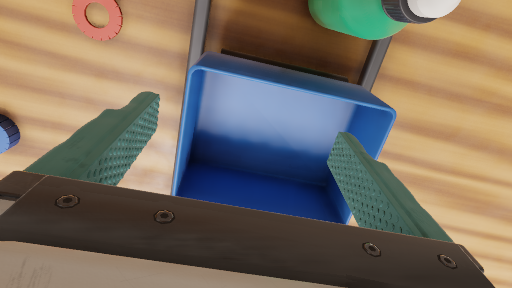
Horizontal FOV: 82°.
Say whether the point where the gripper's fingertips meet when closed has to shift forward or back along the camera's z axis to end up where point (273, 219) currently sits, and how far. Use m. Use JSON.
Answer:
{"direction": "back", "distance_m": 0.111}

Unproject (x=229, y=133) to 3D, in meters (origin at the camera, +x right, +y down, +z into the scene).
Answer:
(-0.034, -0.013, 0.378)

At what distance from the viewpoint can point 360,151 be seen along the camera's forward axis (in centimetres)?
16.2

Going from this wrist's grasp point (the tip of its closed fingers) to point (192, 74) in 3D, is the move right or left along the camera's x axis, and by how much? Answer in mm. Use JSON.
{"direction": "left", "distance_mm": 52}

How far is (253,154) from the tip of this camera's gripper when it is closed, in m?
0.208

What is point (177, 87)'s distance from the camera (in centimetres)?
39.1

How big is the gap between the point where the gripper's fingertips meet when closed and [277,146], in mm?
206

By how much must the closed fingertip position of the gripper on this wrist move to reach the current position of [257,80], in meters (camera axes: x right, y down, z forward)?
(0.006, -0.048, 0.079)

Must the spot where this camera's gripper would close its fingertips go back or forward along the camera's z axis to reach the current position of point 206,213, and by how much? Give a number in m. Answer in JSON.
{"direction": "back", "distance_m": 0.114}

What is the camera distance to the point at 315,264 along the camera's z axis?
6.4 cm

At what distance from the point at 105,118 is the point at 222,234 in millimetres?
90

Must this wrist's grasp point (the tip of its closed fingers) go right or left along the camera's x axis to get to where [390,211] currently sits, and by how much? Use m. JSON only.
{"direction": "right", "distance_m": 0.059}

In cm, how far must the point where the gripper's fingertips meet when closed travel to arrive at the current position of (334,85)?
16.7

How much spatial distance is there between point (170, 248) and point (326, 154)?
0.354 metres

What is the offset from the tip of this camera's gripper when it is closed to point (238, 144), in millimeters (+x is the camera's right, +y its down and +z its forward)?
(-18, 9, 200)

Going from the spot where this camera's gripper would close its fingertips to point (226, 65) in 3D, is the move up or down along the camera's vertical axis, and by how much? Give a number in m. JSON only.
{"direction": "up", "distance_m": 0.066}

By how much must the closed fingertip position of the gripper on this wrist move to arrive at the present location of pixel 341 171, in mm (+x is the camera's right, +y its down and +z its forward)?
(54, 24, -14)

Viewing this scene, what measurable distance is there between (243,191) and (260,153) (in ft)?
0.195

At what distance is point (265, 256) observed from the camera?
2.48 inches

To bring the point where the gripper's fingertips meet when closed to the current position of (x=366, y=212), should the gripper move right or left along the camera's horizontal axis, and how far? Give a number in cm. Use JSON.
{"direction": "right", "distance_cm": 5.6}
